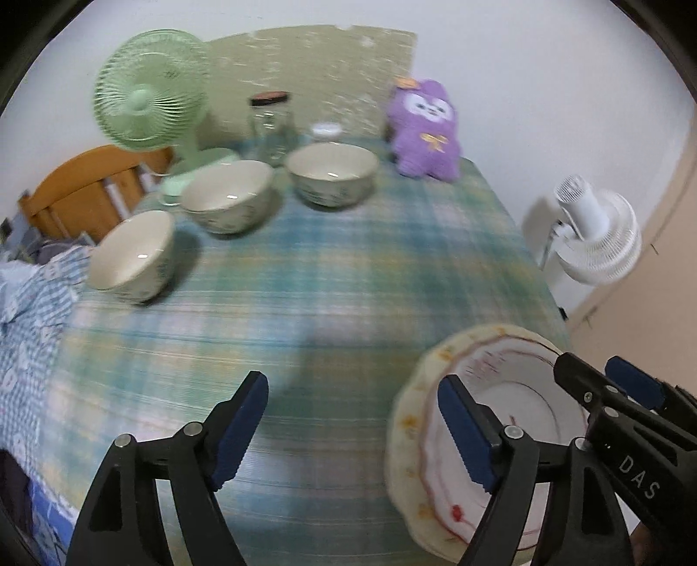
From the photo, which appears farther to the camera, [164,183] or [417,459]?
[164,183]

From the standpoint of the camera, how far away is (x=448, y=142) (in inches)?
15.33

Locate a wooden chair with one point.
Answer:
(87,187)

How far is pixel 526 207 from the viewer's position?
0.63 meters

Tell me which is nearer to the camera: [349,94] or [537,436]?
[537,436]

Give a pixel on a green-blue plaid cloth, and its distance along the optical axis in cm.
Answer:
(305, 270), 29.3 cm

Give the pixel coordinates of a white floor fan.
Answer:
(597, 231)

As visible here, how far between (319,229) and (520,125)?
558 millimetres

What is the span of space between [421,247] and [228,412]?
29.8 cm

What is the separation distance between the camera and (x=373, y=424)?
0.20m

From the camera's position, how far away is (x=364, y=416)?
20.7 cm

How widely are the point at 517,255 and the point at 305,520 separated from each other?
16.11 inches

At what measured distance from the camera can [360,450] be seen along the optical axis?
19.1 cm

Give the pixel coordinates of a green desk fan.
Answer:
(150, 94)

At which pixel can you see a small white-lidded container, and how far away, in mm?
(327, 129), 384 mm

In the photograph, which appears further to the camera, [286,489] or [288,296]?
[288,296]

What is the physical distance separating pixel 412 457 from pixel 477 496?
0.07 meters

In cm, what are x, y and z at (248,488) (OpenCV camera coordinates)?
(-8.2, 14.7, 16.5)

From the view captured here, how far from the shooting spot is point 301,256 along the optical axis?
305 millimetres

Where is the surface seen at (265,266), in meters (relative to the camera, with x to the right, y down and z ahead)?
(-0.098, -0.043, 0.294)

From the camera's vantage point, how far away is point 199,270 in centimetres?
28.7

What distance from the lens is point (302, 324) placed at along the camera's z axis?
0.835 feet

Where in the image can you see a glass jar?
(270,124)
